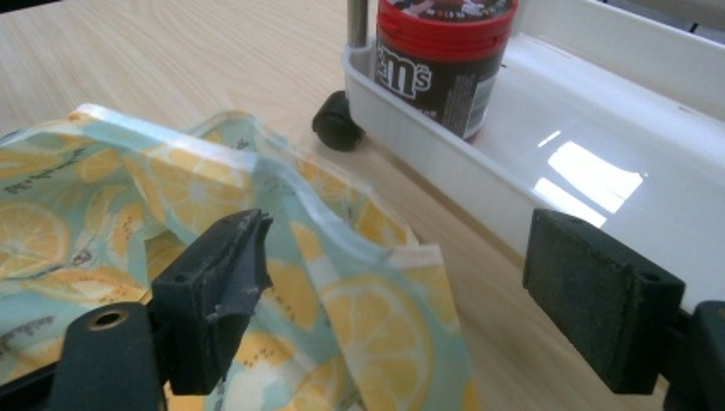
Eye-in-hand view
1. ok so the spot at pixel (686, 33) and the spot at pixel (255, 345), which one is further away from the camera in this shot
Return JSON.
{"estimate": "spot at pixel (686, 33)"}
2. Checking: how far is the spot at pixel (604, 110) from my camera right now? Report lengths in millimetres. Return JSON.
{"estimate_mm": 259}
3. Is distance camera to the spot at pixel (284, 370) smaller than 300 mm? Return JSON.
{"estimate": true}
